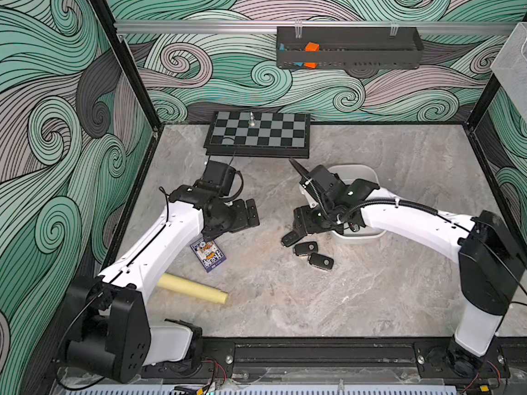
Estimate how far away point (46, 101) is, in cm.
74.0
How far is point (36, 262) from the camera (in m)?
0.712
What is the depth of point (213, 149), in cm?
112.9
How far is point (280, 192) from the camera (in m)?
1.041
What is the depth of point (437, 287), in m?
0.861
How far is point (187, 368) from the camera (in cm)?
67.6
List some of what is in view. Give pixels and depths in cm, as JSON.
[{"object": "yellow flashlight", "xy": [176, 284], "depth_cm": 84.1}, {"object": "orange block in tray", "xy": [310, 46], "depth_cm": 88.9}, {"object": "black chessboard", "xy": [277, 134], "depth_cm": 115.3}]
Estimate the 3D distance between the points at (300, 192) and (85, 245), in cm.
60.4
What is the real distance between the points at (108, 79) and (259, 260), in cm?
68.7
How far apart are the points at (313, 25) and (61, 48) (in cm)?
63.9
